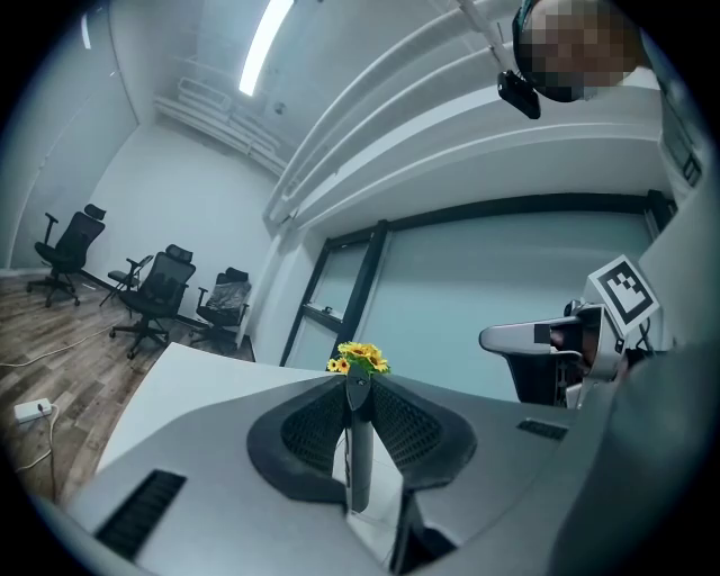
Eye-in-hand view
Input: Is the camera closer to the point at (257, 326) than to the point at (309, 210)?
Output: no
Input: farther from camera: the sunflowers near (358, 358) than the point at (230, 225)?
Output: no
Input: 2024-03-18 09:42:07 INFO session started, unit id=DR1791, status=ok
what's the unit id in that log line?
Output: DR1791
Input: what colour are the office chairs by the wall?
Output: black
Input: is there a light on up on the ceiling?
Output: yes, there's a long bright light on the ceiling.
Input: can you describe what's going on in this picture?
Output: it's a fisheye view of an office-like room, with a gripper's jaws in front and some yellow flowers just past them over a white table. a few chairs stand on a wood-look floor to the left, and there's a dark-framed window behind. someone with a blurred face is at the top right, near another device with a black and white square marker.
